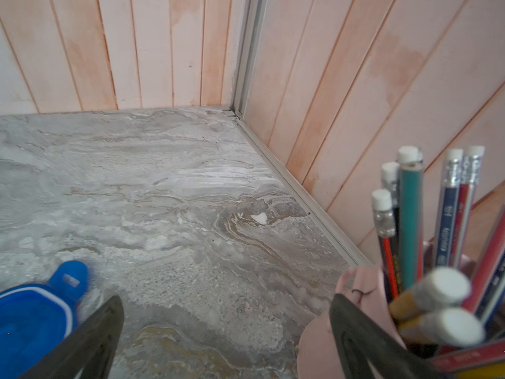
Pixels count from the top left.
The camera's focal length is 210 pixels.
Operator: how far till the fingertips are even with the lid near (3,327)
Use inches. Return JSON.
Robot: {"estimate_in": 1.5}
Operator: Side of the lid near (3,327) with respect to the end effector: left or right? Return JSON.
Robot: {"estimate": "left"}
